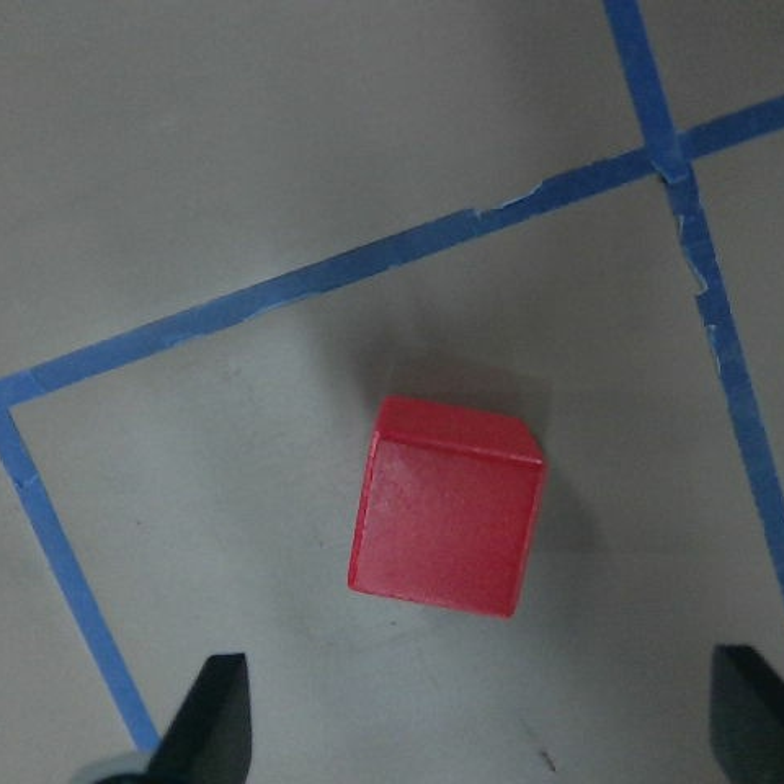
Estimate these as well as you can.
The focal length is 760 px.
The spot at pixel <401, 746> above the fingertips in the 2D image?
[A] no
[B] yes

[A] no

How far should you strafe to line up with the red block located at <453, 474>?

0.3 centimeters to the left

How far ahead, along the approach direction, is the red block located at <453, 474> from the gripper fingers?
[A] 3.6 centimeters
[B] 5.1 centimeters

[B] 5.1 centimeters

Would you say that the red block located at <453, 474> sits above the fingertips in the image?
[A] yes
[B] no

[A] yes

